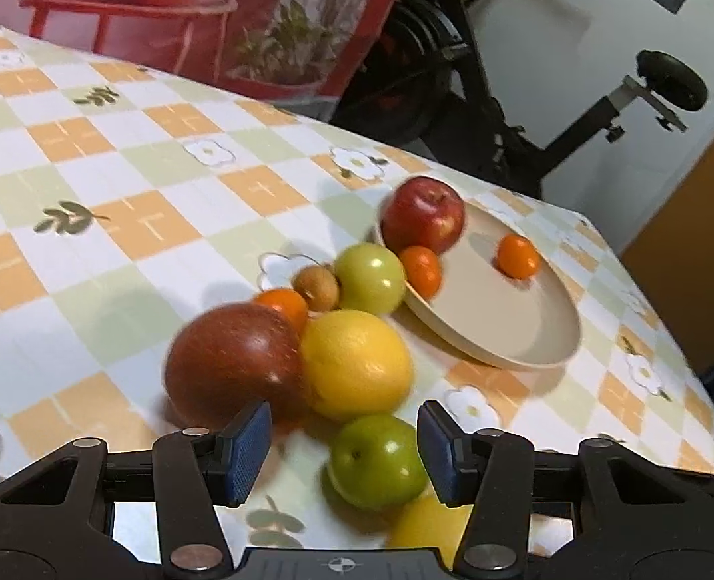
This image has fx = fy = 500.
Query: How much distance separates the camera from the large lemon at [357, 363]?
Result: 22.1 cm.
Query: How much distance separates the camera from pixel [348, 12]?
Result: 111.6 cm.
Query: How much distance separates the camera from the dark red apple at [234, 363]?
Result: 17.7 cm.
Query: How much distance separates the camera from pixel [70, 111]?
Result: 33.6 cm.
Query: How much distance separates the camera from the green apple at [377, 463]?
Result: 19.9 cm.
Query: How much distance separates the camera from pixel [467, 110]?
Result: 128.2 cm.
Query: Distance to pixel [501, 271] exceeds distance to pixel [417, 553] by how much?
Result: 37.5 cm.
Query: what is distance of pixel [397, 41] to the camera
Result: 130.1 cm.
